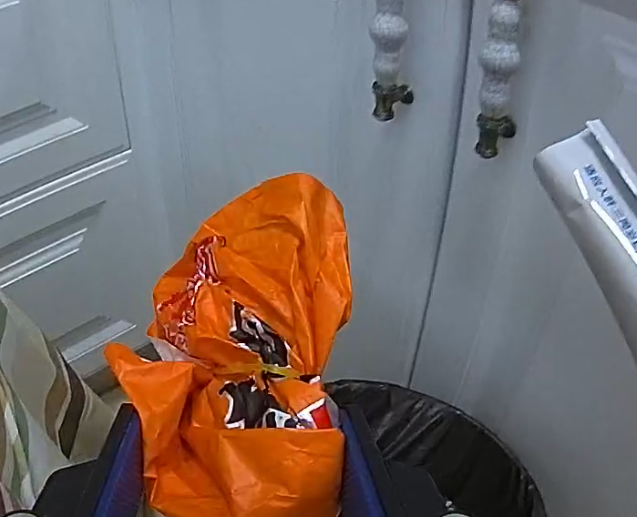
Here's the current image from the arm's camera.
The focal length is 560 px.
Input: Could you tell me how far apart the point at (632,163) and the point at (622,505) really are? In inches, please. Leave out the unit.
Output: 10.1
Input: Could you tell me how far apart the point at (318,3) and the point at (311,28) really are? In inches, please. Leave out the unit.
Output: 0.9
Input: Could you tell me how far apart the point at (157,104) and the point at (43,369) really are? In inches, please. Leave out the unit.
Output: 14.9
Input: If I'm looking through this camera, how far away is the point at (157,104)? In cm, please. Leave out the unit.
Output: 62.5
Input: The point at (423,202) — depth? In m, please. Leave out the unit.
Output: 0.396
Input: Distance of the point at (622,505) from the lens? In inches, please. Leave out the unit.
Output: 13.9
